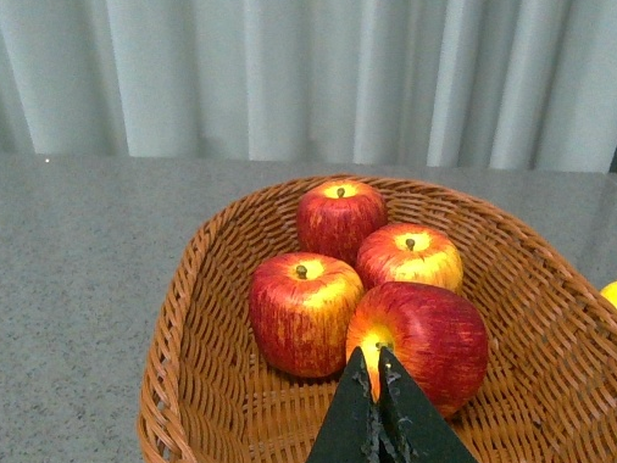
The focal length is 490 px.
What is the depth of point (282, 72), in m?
0.601
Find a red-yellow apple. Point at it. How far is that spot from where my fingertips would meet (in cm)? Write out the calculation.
Where the fingertips would meet: at (359, 354), depth ≈ 10.2 cm
Red-yellow apple: at (429, 324), depth ≈ 22.3 cm
Forward = object depth − fingertip depth = 22.3 − 10.2 = 12.1 cm
Right of the fingertips ≈ 4.3 cm
Down from the fingertips ≈ 1.2 cm
Total distance = √(forward² + right² + down²) = √(12.1² + 4.3² + 1.2²) = 12.9 cm
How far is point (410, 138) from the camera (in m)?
0.663
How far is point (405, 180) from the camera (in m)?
0.409
